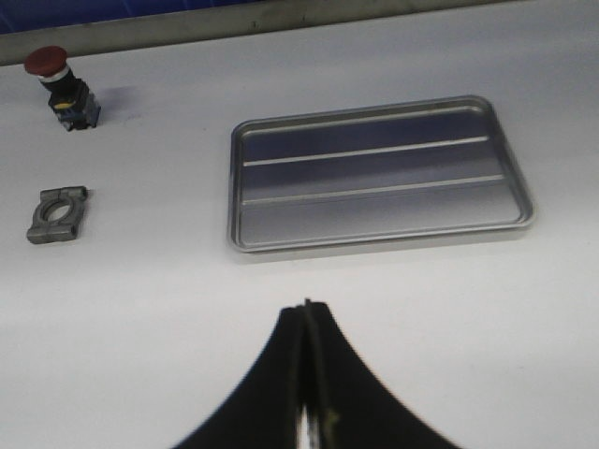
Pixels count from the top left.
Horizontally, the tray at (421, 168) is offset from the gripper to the right.
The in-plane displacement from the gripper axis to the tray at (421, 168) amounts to 10.1 cm to the right and 3.1 cm down.
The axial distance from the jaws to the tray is 28.5 cm.
